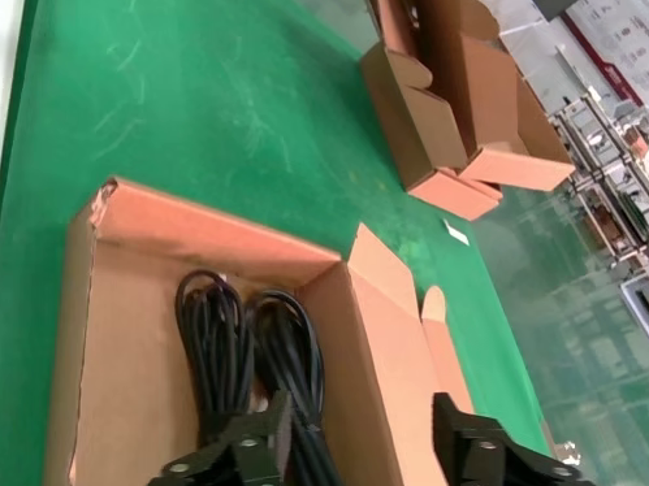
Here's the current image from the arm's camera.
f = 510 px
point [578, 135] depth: 4.939 m
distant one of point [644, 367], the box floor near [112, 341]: Point [644, 367]
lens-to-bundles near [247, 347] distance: 0.297 m
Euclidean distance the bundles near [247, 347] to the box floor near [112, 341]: 0.072 m
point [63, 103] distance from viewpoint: 0.330 m
